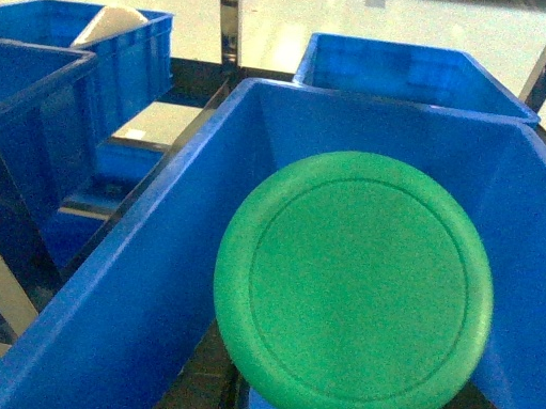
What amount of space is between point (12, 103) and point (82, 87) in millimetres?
143

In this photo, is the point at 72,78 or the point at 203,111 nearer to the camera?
the point at 72,78

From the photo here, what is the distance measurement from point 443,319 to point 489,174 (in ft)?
1.789

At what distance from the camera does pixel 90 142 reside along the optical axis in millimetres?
600

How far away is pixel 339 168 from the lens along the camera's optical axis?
66 millimetres

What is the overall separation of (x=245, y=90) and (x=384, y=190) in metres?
0.467

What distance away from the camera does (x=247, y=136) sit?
518 mm

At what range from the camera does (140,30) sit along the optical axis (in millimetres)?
791

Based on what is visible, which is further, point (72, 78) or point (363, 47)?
point (363, 47)

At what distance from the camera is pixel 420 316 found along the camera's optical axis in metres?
0.064

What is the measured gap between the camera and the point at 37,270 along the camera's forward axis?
1.093 ft

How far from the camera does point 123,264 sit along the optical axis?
26.3 centimetres

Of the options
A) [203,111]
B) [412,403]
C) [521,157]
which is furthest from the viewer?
[203,111]

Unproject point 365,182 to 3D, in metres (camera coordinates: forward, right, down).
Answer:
(0.066, 0.014, -0.003)

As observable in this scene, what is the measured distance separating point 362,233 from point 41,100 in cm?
49.0

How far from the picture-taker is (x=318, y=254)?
0.217ft

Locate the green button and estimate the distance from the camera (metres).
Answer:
(353, 292), 0.066 metres

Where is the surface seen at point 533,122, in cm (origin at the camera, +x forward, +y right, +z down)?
(54.1, 33.2, -10.5)
